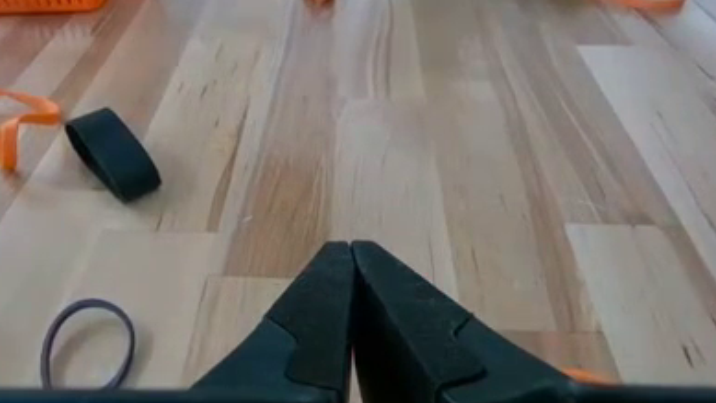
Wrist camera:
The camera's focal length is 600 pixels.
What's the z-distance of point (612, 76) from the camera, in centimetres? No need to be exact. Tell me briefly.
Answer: The distance between the lens and point (612, 76) is 32 cm.
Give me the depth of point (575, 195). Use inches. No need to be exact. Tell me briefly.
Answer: The camera sees point (575, 195) at a depth of 10 in.
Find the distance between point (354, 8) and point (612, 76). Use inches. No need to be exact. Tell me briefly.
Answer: A string stretched from point (354, 8) to point (612, 76) would measure 6 in.
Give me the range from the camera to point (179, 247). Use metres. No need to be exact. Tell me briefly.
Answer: From the lens, point (179, 247) is about 0.22 m away.
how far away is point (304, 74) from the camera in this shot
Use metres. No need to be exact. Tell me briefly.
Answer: Point (304, 74) has a depth from the camera of 0.32 m.
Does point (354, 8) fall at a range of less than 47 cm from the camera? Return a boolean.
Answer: True
